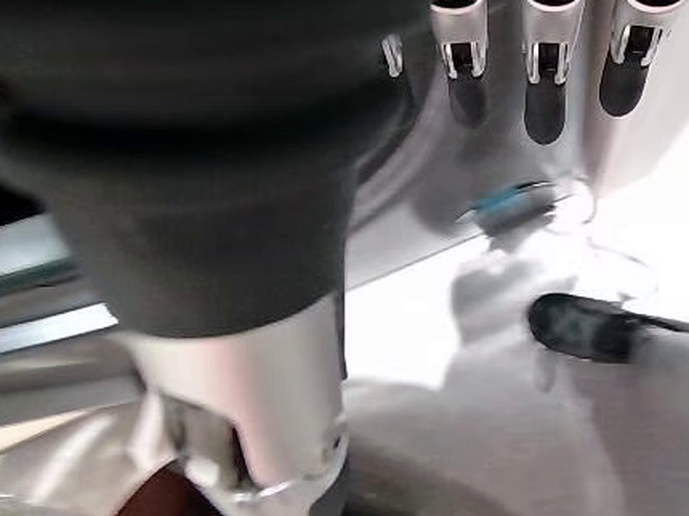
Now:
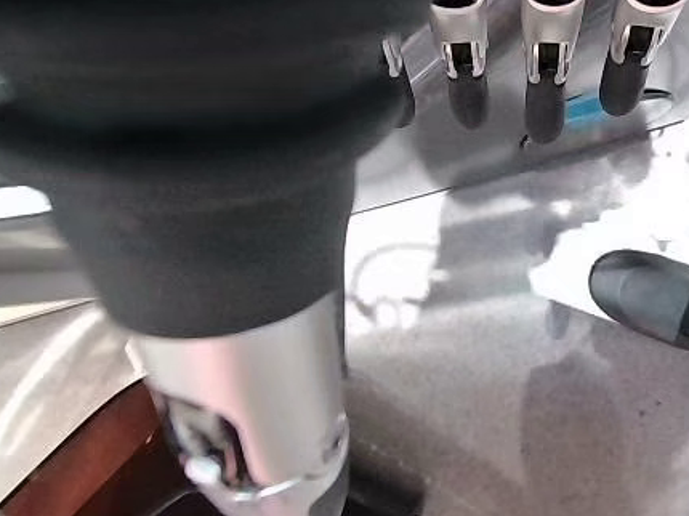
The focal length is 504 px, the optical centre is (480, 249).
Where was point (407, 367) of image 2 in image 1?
[388, 421]
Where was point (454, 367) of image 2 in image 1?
[427, 413]
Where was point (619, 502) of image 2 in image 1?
[578, 500]
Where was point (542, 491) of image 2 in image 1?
[516, 504]
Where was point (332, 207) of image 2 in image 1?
on the gripper
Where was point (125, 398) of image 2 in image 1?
[145, 489]
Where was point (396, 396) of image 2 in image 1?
[381, 448]
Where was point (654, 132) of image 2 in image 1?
[554, 200]
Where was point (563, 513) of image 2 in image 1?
out of view
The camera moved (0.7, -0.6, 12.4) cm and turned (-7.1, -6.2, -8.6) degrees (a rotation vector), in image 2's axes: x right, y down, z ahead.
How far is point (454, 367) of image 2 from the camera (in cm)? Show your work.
Match in image 1: (427, 413)
Lens distortion: small
With the camera's turn undone = (427, 413) rotated by (7.1, 6.2, 8.6) degrees = (464, 340)
Shift in y = 340 - 367 = -27 px
Pixels from centre = 340 - 249 = 91 px
Depth = (focal length × move down - pixels from centre × move ahead) / shift = (504 × (-0.6) - 91 × 12.4) / (-27) = (-302.4 - 1128.4) / (-27) = -1430.8 / (-27) = 53.0 cm
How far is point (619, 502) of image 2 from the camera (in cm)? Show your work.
Match in image 1: (578, 500)
Lens distortion: small
With the camera's turn undone = (578, 500) rotated by (7.1, 6.2, 8.6) degrees = (596, 446)
Shift in y = 446 - 502 = -56 px
Pixels from centre = 446 - 249 = 197 px
Depth = (focal length × move down - pixels from centre × move ahead) / shift = (504 × (-0.6) - 197 × 12.4) / (-56) = (-302.4 - 2442.8) / (-56) = -2745.2 / (-56) = 49.0 cm
